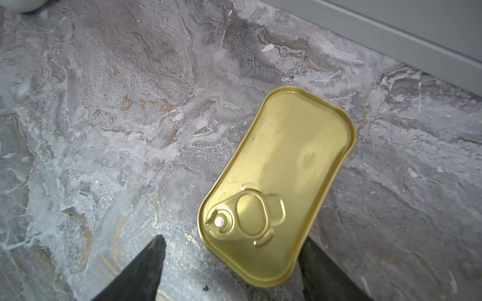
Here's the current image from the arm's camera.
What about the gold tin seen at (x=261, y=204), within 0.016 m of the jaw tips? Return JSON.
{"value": false}
